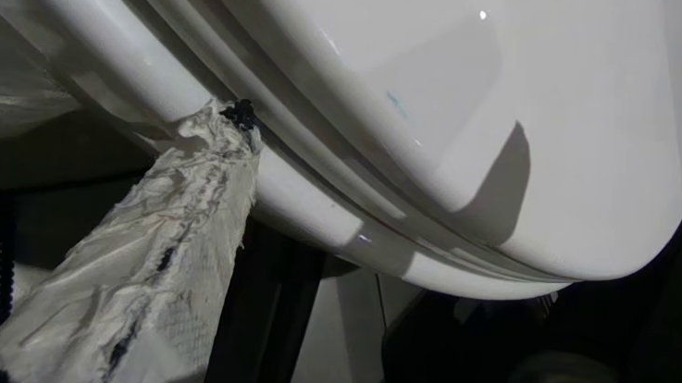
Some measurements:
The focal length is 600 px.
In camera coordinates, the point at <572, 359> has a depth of 35.6 cm.
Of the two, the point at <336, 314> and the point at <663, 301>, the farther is the point at <336, 314>.
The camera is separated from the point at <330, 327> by 38.6 cm.
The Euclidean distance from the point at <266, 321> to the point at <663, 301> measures 23.0 cm.
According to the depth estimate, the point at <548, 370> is 36.2 cm from the camera.
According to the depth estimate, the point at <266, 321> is 38.1 cm from the camera.
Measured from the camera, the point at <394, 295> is 41.9 cm away.
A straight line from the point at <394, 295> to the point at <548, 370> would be 11.3 cm long.
